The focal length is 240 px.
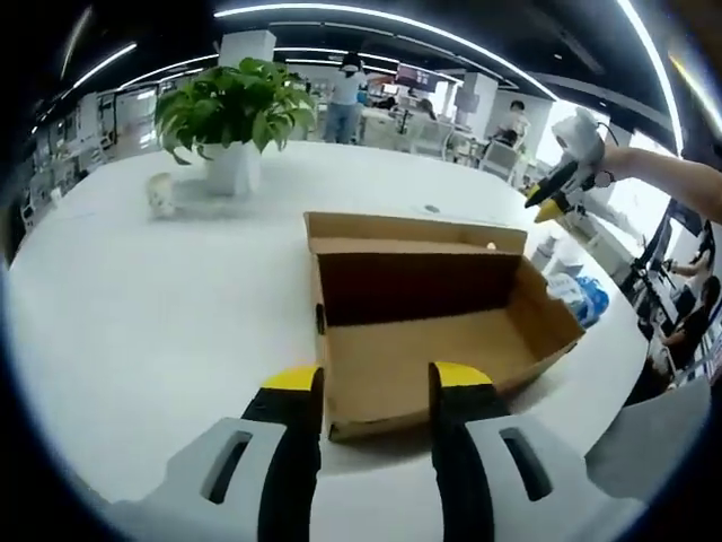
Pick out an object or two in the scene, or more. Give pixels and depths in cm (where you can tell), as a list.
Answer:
- small cup (161,194)
- blue soft tissue pack (589,299)
- white round table (134,328)
- brown cardboard shoe box (440,340): 27.1 cm
- potted plant (235,108): 31.1 cm

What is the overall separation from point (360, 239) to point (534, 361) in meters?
0.326

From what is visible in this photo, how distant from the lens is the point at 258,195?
474mm

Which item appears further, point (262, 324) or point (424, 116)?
point (424, 116)

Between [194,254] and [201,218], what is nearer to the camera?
[194,254]

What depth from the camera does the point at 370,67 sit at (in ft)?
15.548

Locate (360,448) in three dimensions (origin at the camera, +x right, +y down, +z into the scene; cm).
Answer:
(-0.9, 16.5, 16.4)

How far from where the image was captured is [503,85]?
4504 millimetres

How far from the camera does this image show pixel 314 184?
0.560m

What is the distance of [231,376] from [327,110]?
9.743ft

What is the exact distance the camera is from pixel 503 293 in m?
0.328

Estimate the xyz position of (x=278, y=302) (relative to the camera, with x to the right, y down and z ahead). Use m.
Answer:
(-0.114, 0.049, 0.275)

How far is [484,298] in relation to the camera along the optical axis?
1.089ft

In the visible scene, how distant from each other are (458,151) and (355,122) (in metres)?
2.038

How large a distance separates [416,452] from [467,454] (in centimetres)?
16.8

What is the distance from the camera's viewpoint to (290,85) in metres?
0.386

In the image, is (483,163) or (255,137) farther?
(483,163)

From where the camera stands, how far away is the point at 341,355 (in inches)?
9.29
